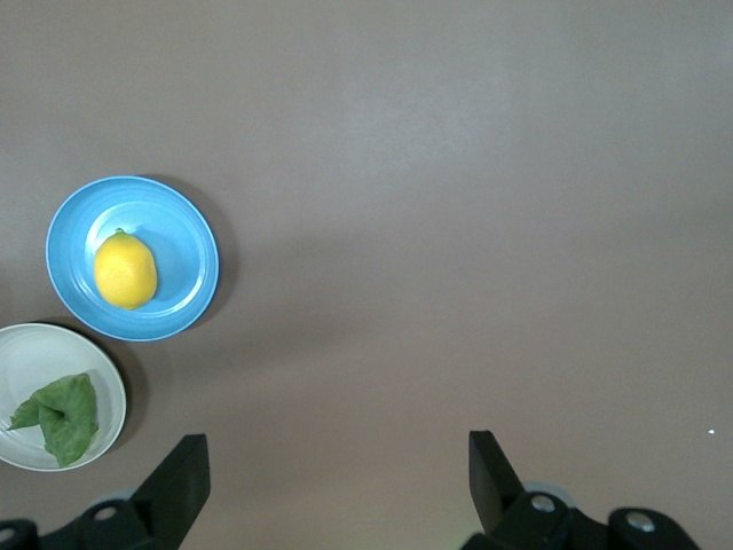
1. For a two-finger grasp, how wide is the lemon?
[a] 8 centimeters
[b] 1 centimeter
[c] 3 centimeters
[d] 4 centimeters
[a]
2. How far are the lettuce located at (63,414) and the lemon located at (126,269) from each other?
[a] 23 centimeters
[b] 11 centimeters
[a]
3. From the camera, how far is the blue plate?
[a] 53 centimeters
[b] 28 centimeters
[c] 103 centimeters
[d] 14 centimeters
[a]
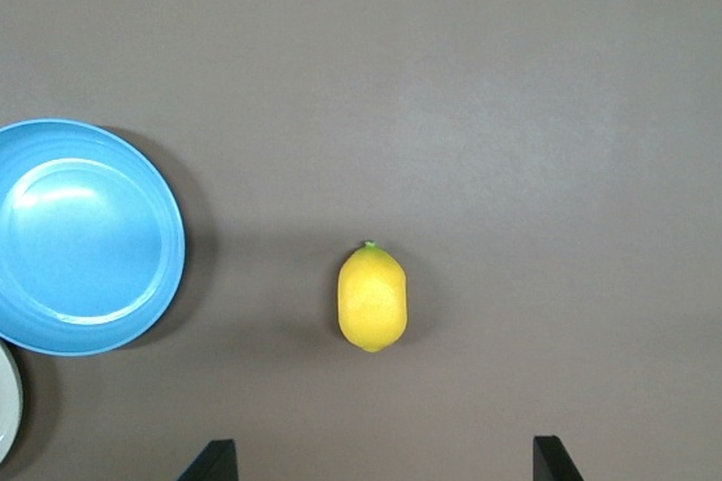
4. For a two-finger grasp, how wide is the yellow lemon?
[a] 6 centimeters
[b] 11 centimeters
[a]
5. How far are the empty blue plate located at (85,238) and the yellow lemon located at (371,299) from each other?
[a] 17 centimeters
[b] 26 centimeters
[b]
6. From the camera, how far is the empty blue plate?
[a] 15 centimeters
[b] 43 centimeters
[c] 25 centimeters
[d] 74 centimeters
[b]
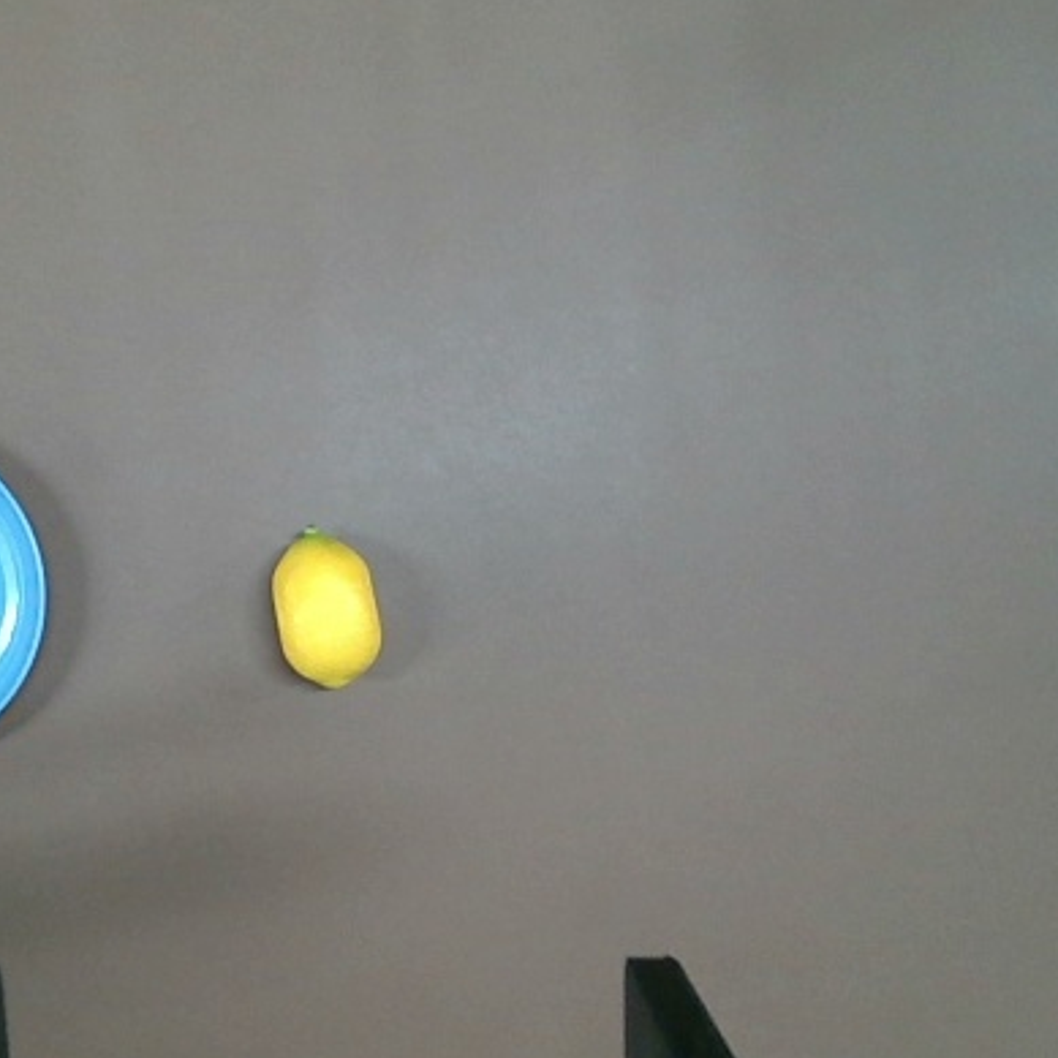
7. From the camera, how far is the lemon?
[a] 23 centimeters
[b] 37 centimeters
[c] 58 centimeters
[c]
